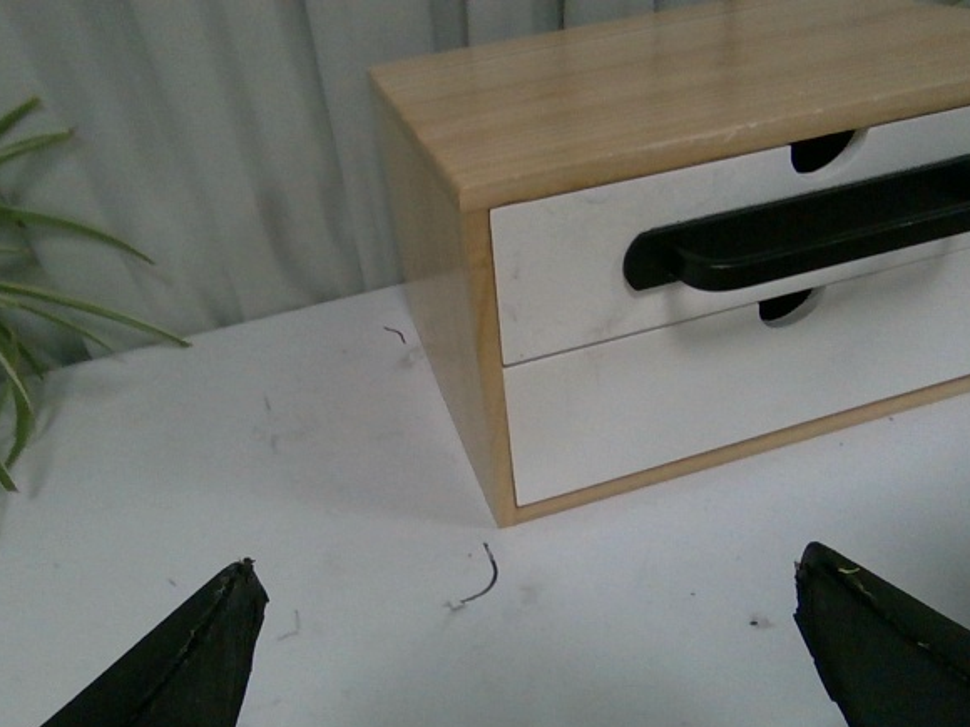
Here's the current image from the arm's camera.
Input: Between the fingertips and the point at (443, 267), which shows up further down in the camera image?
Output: the fingertips
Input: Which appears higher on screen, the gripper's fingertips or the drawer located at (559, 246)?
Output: the drawer located at (559, 246)
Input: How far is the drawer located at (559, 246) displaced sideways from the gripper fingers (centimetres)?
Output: right 3.9 centimetres
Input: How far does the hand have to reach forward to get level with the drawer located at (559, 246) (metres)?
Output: 0.206 metres
